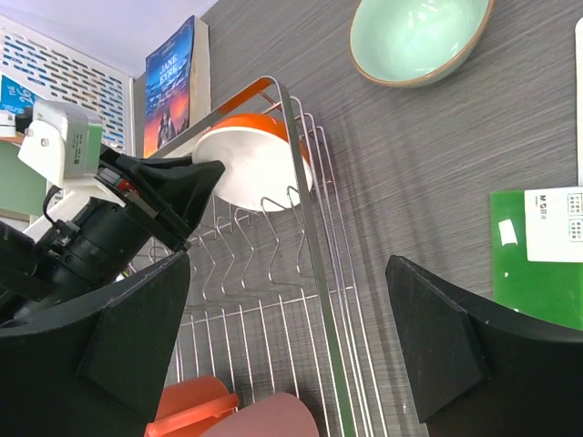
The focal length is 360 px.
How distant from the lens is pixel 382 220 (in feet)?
1.142

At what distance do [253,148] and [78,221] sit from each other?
156 millimetres

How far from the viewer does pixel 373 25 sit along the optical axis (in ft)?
1.073

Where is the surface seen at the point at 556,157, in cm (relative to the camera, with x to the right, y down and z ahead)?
(20.1, -4.7, 26.9)

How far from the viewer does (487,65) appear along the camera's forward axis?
1.011ft

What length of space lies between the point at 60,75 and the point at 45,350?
2.259ft

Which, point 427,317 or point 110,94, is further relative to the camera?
point 110,94

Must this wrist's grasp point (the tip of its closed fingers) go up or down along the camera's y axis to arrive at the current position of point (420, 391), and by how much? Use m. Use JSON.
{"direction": "down", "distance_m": 0.035}

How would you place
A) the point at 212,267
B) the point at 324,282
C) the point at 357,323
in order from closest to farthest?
the point at 324,282, the point at 357,323, the point at 212,267

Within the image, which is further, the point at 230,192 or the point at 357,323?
the point at 230,192

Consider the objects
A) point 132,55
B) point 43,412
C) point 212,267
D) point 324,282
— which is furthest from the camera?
point 132,55

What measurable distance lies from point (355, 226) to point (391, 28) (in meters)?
0.190

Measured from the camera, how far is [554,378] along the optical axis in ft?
0.179

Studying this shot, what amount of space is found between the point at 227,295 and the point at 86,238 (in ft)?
0.719

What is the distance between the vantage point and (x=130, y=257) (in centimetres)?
29.0

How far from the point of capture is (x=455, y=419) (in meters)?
0.087

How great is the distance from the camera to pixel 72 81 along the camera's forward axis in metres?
0.610

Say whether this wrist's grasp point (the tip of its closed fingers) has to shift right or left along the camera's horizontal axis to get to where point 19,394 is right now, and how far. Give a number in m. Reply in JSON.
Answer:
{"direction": "left", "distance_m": 0.043}

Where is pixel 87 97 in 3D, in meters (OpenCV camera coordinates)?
(-0.363, -0.213, 0.626)

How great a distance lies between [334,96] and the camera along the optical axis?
0.404 m

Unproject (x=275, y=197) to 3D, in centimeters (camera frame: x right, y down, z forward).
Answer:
(-1.8, -2.2, 37.4)

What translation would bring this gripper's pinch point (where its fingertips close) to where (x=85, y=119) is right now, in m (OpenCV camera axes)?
(-0.129, -0.080, 0.075)

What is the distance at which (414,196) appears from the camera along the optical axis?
0.332 meters

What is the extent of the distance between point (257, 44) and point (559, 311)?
46.2cm

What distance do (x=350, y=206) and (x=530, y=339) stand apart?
0.314m

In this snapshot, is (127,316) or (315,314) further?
(315,314)

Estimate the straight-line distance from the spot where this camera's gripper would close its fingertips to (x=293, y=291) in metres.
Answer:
0.259
